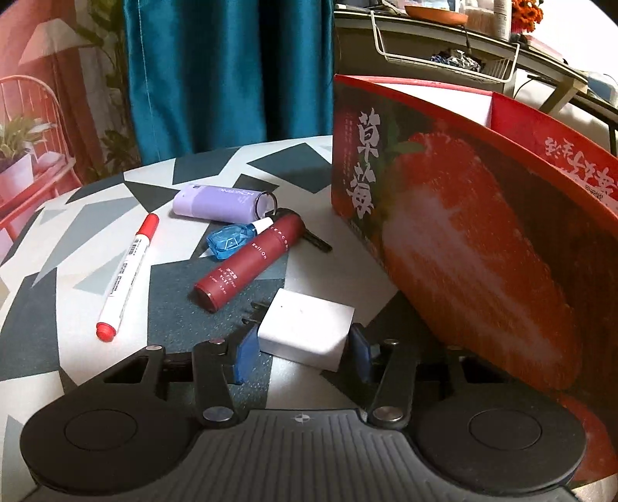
1. Checking: how far is the point at (366, 178) from my camera right now (centimetres)?
20.0 centimeters
2. Camera-wise, the point at (81, 218) or the point at (515, 367), which is closer?
the point at (515, 367)
3. Compare the point at (192, 281) with the point at (401, 157): which one is closer to the camera?
the point at (401, 157)
4. Measure the straight-line distance from the point at (81, 218) to the point at (401, 157). Answer in centimetres.
36.4 centimeters
5. Is the point at (292, 77) more than 58 centimeters from where the picture was taken?
nope
6. How far back from the lens is the point at (175, 230) (centimetres)?
25.7 centimeters
